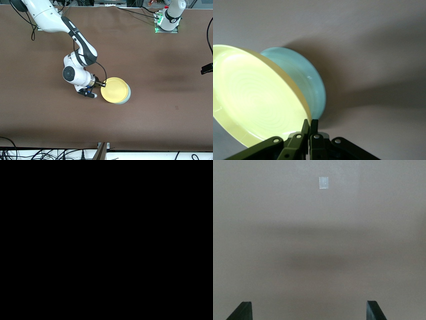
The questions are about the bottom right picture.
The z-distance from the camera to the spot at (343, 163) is 48.7 centimeters.
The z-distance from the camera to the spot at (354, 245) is 53.6 centimeters.
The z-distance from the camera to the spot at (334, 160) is 48.6 centimeters.
